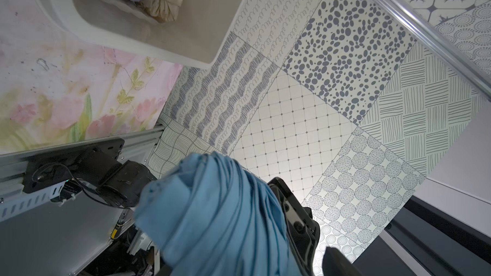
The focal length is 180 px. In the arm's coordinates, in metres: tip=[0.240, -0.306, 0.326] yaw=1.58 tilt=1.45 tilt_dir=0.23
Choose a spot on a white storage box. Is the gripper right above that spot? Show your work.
White storage box: pixel (95, 27)
Where the gripper would land: left of the image
Offset right in the image: about 0.052 m
Offset up in the image: about -0.061 m
Image right, in the arm's axes = (cos(yaw), sin(yaw)) = (cos(1.58), sin(1.58)) = (-0.009, 1.000)
Image up, in the arm's axes = (-sin(yaw), cos(yaw)) = (-1.000, -0.009)
Move = offset right * image right + offset up * image up = 0.052 * (-0.009, 1.000) + (-0.061) * (-1.000, -0.009) = (0.061, 0.053) m
Target = tip + move = (0.240, -0.306) + (0.061, 0.053) = (0.301, -0.253) m
Length of the move = sqrt(0.061^2 + 0.053^2) = 0.081 m
Lined up (within 0.02 m)? 0.081 >= 0.02, so no
